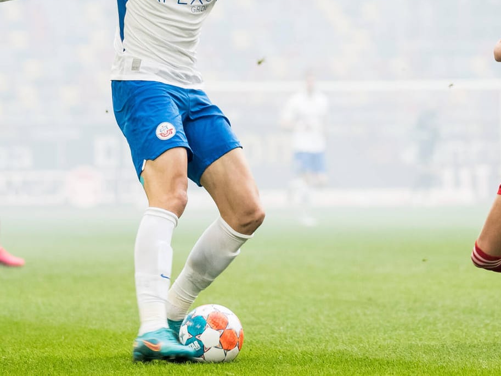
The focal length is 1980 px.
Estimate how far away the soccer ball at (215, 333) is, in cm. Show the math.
Endpoints: (178, 334), (244, 334)
Real size ≈ 29.1 cm
Apparent size = 244 - 178 = 66 px
Distance from the camera = focal length × real size / apparent size = 1980 × 29.1 / 66 = 873.0 cm
